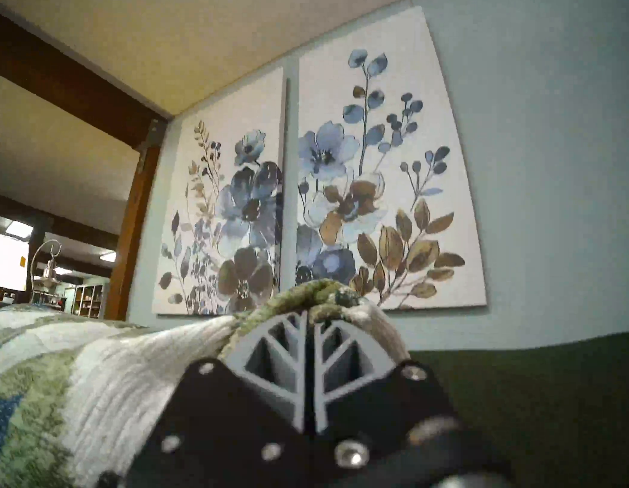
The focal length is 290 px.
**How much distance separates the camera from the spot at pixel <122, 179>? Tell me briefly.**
It's 2.79 m away.

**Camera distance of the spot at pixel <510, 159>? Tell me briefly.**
0.82 m, roughly.

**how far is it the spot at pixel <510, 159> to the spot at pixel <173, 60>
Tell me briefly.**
1.78 m or so.

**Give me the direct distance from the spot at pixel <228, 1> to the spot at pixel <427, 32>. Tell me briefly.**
Somewhere around 0.94 m.

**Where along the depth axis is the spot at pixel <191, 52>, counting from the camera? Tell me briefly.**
It's 1.48 m away.

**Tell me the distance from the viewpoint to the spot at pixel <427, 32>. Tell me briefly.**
The spot at pixel <427, 32> sits about 1.04 m away.

